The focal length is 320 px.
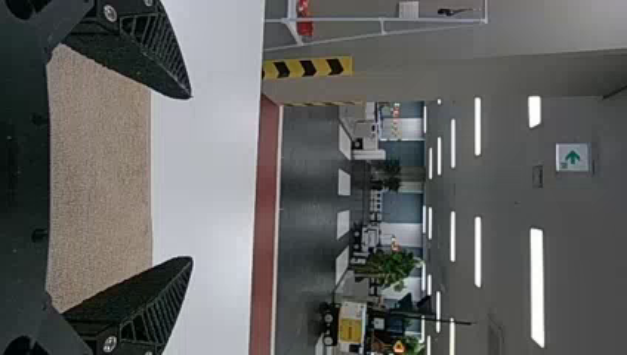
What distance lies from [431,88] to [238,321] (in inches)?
91.46

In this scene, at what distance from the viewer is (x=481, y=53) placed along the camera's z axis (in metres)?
1.942

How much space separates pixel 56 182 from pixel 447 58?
84.50 inches

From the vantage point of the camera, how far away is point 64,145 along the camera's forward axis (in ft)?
0.815

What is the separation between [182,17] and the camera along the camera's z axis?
40.8 centimetres

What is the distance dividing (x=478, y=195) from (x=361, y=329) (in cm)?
329.3

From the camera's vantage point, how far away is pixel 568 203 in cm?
295.5

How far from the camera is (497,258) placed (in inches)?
192.77

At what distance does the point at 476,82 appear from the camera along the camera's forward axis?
7.581 ft

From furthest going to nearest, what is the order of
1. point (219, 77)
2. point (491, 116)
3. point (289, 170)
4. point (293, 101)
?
1. point (491, 116)
2. point (289, 170)
3. point (293, 101)
4. point (219, 77)

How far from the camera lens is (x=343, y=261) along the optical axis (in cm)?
759.4

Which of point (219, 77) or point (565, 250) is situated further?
point (565, 250)

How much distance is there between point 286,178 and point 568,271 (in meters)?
2.860

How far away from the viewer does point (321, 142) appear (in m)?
5.204

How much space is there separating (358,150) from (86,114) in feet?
29.579

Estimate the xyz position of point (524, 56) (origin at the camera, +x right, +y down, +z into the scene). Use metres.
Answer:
(1.236, -0.716, 1.910)

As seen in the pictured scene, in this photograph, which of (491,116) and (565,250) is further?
(491,116)

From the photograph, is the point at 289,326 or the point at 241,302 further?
the point at 289,326

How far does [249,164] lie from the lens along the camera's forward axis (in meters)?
0.601

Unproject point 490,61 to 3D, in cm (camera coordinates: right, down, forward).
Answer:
(106.8, -71.3, 198.0)

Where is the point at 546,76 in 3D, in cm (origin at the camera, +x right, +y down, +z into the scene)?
(154.2, -67.7, 215.1)

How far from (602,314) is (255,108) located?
126.01 inches

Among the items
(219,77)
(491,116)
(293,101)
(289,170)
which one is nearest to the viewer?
(219,77)
